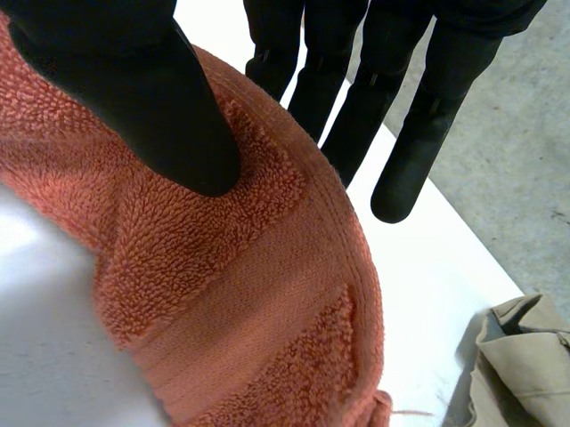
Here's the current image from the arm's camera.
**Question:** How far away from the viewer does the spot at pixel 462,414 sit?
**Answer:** I'd say 9.6in.

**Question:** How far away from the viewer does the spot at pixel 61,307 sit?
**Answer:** I'd say 5.1in.

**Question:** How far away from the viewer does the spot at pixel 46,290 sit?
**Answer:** I'd say 5.1in.

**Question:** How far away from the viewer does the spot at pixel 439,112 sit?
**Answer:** I'd say 4.5in.

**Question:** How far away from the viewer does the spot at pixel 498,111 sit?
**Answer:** I'd say 20.2in.

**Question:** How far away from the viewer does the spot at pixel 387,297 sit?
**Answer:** I'd say 11.0in.

